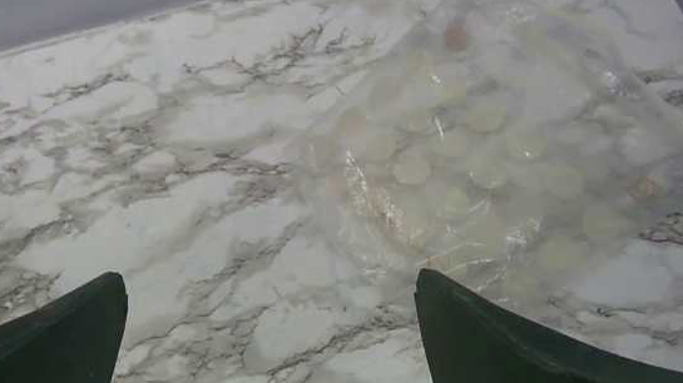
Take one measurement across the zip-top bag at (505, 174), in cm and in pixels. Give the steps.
True span ≈ 26.1 cm
Edge pixels: (387, 51), (595, 267)
Apparent span = sqrt((595 - 387)^2 + (267 - 51)^2) = 300 px
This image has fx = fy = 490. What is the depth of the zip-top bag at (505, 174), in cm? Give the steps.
Distance = focal length * true span / apparent span = 490 * 26.1 / 300 = 42.6 cm
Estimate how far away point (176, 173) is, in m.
0.466
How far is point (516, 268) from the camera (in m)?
0.376
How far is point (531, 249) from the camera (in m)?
0.379
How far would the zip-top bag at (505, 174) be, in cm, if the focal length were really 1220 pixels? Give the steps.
Distance = focal length * true span / apparent span = 1220 * 26.1 / 300 = 106.1 cm
